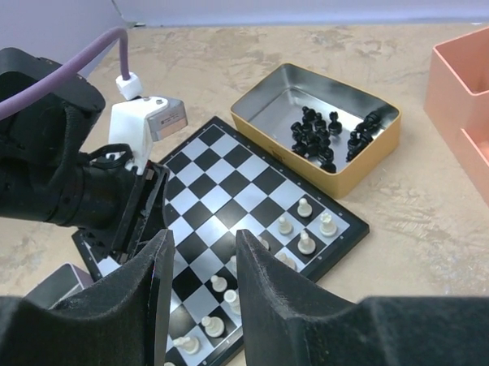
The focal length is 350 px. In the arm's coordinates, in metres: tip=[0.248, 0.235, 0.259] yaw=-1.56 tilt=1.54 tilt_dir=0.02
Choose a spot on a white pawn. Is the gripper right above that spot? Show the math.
White pawn: pixel (303, 208)
Where the gripper would land: (299, 358)
Gap right in the picture ≈ 0.030 m
Gap up in the picture ≈ 0.151 m
Picture right, in the arm's axes = (cos(yaw), sin(yaw)) = (cos(-1.56), sin(-1.56)) = (0.011, -1.000)
Picture up, in the arm's axes = (-sin(yaw), cos(yaw)) = (1.000, 0.011)
Move = gap right × picture right + gap up × picture up = 0.030 × (0.011, -1.000) + 0.151 × (1.000, 0.011) = (0.151, -0.028) m
Target = tip + move = (0.248, 0.235) + (0.151, -0.028) = (0.399, 0.207) m
Length of the move = √(0.151² + (-0.028)²) = 0.154 m
Lined up (within 0.02 m)? 0.154 ≥ 0.02, so no
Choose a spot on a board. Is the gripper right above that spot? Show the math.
Board: pixel (233, 190)
Where the gripper would land: (299, 358)
Gap right in the picture ≈ -0.051 m
Gap up in the picture ≈ 0.204 m
Picture right, in the arm's axes = (cos(yaw), sin(yaw)) = (cos(-1.56), sin(-1.56)) = (0.011, -1.000)
Picture up, in the arm's axes = (-sin(yaw), cos(yaw)) = (1.000, 0.011)
Move = gap right × picture right + gap up × picture up = -0.051 × (0.011, -1.000) + 0.204 × (1.000, 0.011) = (0.203, 0.053) m
Target = tip + move = (0.248, 0.235) + (0.203, 0.053) = (0.451, 0.288) m
Length of the move = √(0.203² + 0.053²) = 0.210 m
Lined up (within 0.02 m)? 0.210 ≥ 0.02, so no
